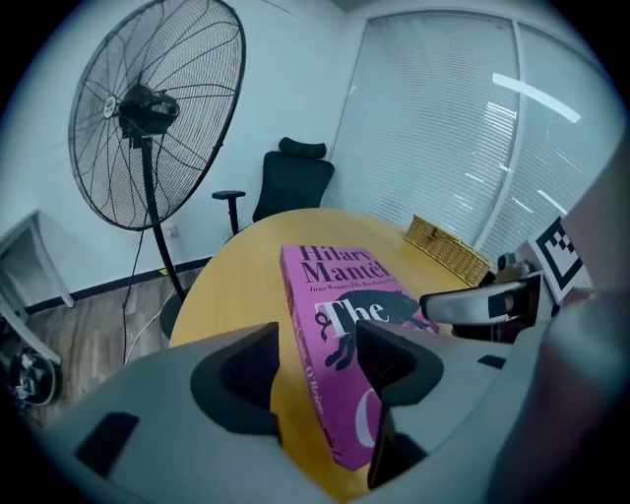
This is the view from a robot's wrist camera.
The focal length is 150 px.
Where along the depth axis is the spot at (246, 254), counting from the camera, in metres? The camera is 0.218 m from the spot at (246, 254).
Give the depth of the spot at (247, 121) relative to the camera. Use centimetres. Its depth is about 70.8 cm.
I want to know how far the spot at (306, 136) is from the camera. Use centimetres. Depth: 95.3 cm.
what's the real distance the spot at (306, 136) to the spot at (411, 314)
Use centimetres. About 124.6 cm.
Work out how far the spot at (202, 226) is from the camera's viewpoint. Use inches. 35.6 in.
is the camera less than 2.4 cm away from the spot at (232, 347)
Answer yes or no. No
